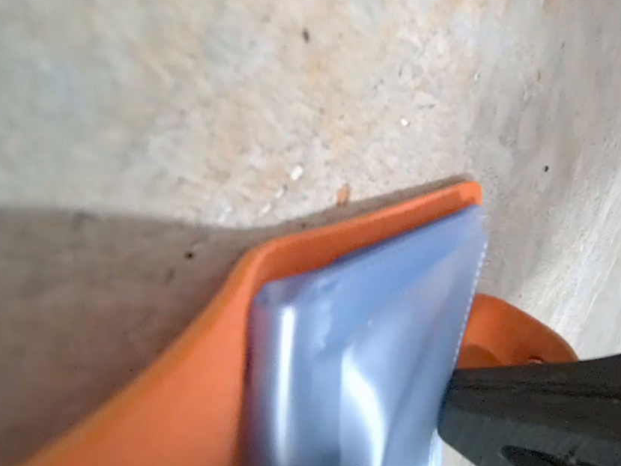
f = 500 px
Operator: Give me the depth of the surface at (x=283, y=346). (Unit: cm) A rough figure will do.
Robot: About 7cm.
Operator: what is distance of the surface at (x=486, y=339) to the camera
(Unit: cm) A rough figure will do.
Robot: 13cm or so.
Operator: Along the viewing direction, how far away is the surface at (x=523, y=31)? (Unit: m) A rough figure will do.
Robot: Around 0.12m.
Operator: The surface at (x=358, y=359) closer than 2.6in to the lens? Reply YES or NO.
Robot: NO
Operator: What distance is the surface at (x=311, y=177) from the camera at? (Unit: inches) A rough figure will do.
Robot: About 3in.
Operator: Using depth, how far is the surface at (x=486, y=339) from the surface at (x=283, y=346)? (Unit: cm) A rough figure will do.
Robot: Somewhere around 8cm.
